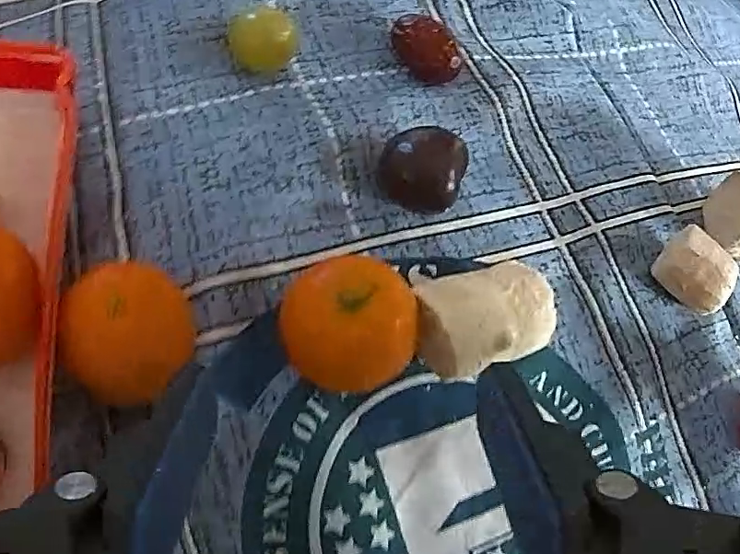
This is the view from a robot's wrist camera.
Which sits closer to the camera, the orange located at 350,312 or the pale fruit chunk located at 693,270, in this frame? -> orange
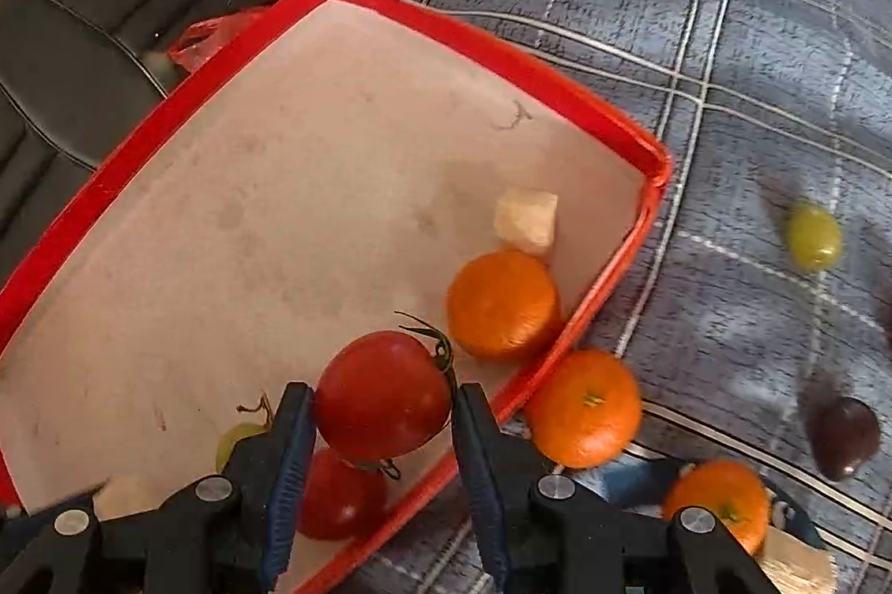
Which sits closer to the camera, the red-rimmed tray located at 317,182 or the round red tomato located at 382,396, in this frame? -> round red tomato
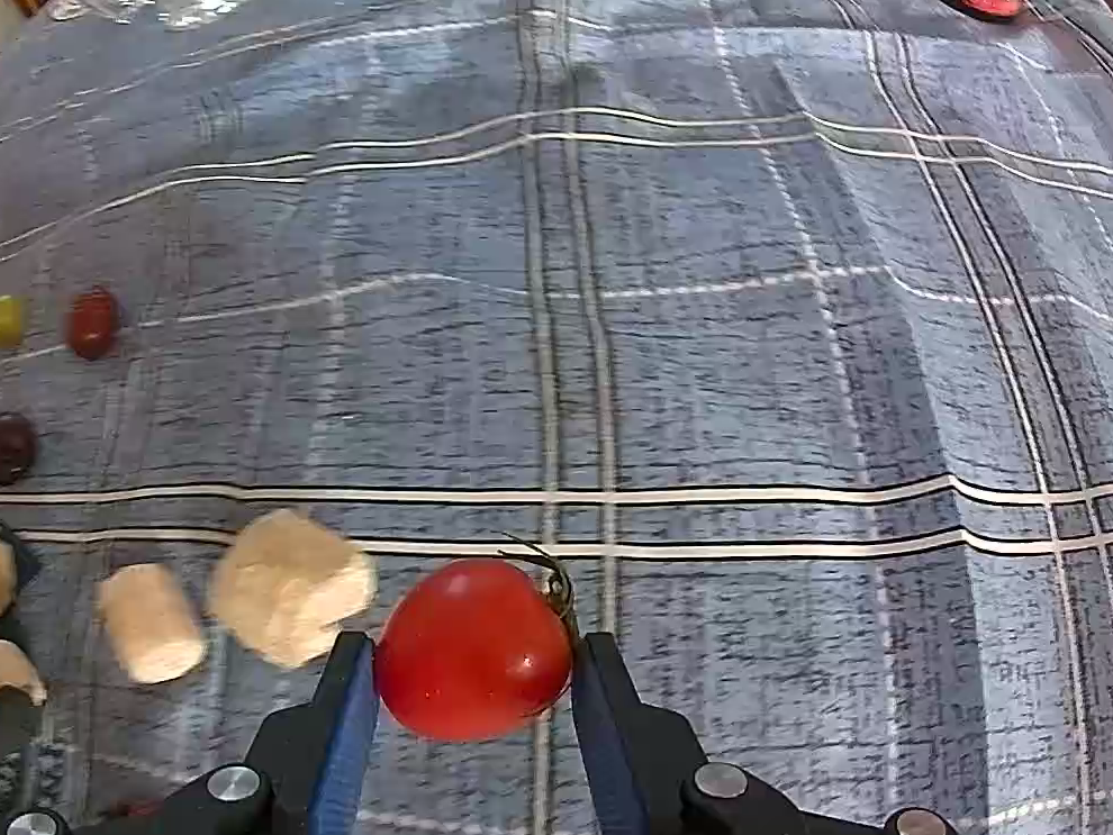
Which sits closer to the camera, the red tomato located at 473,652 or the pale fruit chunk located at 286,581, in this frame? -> red tomato
